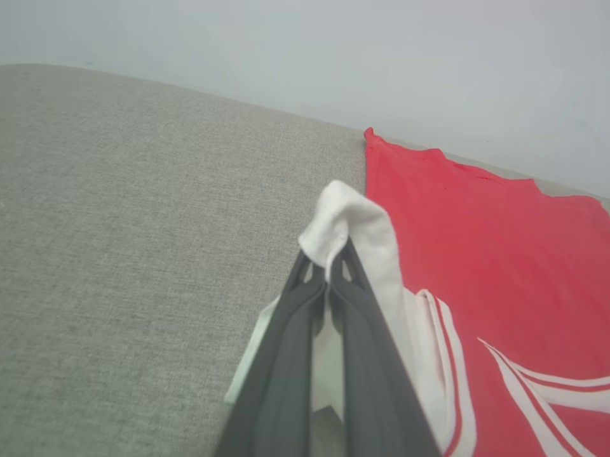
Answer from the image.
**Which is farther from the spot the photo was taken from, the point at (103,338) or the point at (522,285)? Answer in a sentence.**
I think the point at (522,285).

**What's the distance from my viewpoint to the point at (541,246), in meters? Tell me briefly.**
Depth: 0.286 m.

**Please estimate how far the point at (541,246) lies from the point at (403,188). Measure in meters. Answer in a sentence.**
I get 0.150 m.

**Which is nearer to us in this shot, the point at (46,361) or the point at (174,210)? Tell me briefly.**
Looks like the point at (46,361).

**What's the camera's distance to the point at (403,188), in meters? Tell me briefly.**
Approximately 0.310 m.

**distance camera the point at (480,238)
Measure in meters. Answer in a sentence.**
I'd say 0.278 m.

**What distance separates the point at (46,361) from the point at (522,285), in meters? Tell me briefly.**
Best guess: 0.315 m.

